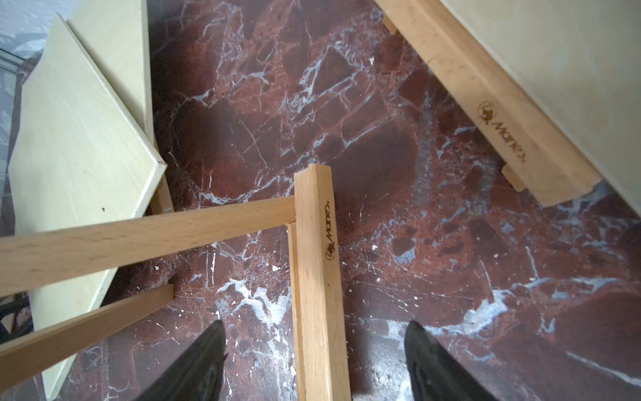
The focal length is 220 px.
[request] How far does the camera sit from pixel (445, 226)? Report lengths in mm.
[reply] 175 millimeters from the camera.
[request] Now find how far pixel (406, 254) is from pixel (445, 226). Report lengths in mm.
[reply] Best guess: 37 millimeters.
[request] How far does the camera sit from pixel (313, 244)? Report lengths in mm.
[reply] Roughly 156 millimeters from the viewpoint.
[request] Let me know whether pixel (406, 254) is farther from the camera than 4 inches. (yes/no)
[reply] yes
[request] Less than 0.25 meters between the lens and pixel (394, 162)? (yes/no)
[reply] yes
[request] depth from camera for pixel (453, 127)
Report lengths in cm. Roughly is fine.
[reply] Maybe 18 centimeters.
